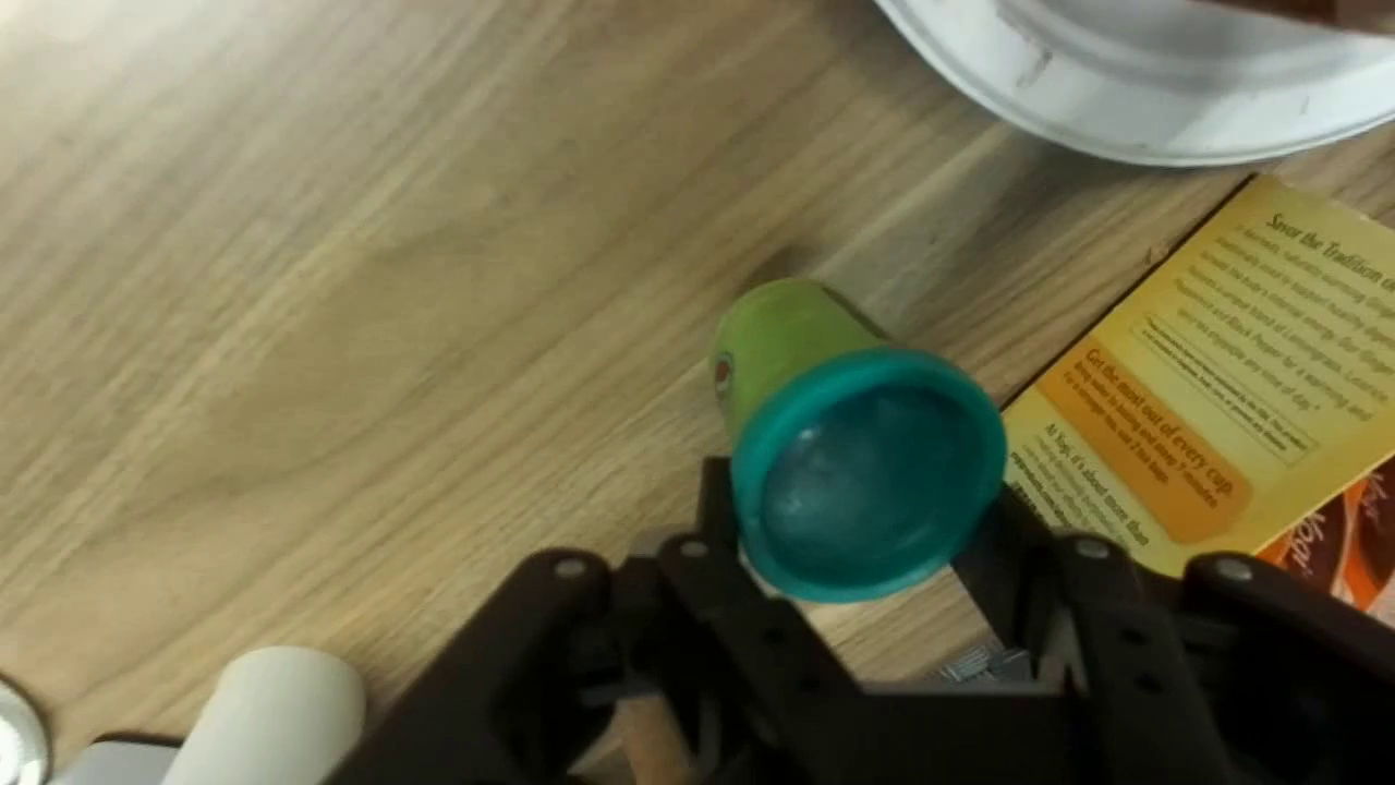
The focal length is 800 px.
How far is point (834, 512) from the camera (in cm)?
15.0
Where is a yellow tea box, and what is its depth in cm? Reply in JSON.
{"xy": [1188, 405], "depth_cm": 18.9}
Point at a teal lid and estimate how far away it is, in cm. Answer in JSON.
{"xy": [872, 481], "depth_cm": 14.9}
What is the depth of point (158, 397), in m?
0.202
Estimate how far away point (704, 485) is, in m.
0.149
